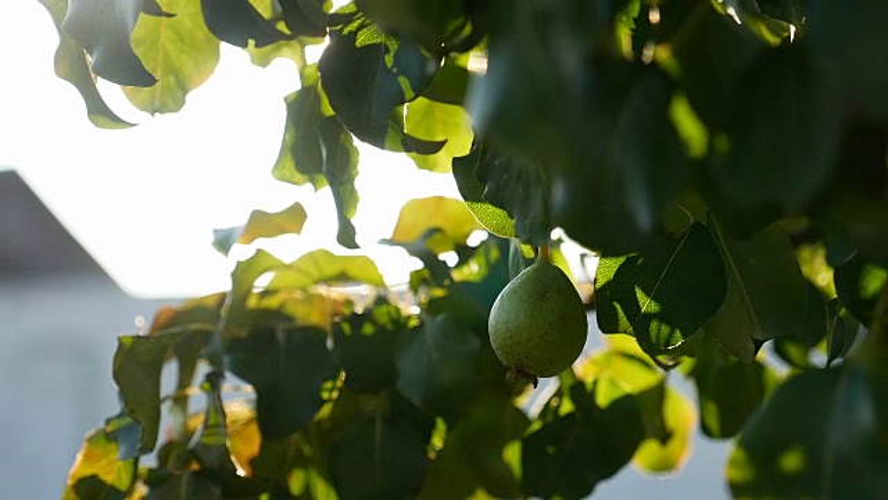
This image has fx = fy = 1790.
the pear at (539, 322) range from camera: 0.766m
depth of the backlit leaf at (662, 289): 0.783m
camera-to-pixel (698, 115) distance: 0.573m
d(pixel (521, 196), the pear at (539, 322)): 0.112m
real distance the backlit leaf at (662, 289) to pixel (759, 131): 0.234m
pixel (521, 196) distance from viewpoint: 0.667m
